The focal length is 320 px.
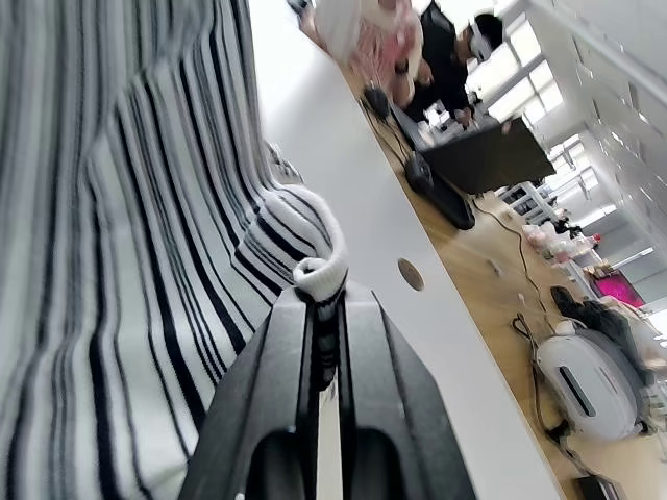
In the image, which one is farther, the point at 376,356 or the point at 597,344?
the point at 597,344

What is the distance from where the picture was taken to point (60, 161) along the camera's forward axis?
0.538 ft

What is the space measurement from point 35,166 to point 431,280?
400 mm

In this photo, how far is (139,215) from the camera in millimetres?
168

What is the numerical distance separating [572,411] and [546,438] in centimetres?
11.2

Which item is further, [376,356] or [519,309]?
[519,309]

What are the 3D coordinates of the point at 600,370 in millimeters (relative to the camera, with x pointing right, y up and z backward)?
(403, -152, -473)

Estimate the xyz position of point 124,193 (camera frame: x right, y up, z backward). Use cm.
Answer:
(-11.2, 4.1, -17.1)

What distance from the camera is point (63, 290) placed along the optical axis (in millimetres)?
141

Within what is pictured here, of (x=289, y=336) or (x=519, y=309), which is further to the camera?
(x=519, y=309)

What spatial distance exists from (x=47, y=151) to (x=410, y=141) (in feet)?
2.593

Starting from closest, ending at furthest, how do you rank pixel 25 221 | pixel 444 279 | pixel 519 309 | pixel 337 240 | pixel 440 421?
pixel 440 421, pixel 337 240, pixel 25 221, pixel 444 279, pixel 519 309

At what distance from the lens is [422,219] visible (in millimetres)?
561

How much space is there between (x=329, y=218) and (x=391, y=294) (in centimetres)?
24.9

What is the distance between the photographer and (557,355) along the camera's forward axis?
0.510 m

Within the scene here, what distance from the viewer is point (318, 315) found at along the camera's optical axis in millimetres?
81

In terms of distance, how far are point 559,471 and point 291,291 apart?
1.565 ft

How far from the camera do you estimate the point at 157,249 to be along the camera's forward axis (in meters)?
0.160

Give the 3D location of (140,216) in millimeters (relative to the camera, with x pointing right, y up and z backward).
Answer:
(-102, 28, -168)

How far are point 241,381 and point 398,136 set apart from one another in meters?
0.805

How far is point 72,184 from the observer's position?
16.4 centimetres

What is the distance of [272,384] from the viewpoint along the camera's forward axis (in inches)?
2.42

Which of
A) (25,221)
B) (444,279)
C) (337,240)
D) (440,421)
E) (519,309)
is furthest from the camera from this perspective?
(519,309)
